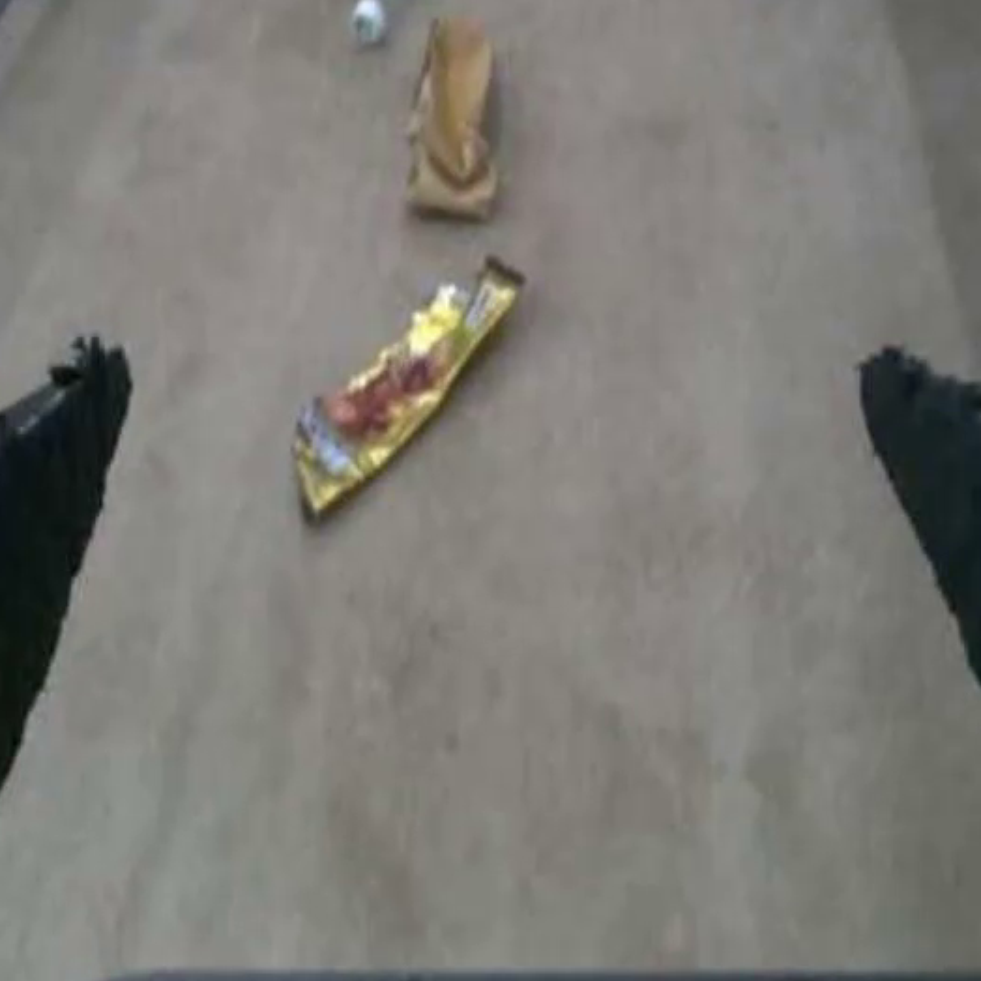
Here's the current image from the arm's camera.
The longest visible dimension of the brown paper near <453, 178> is 167 millimeters.
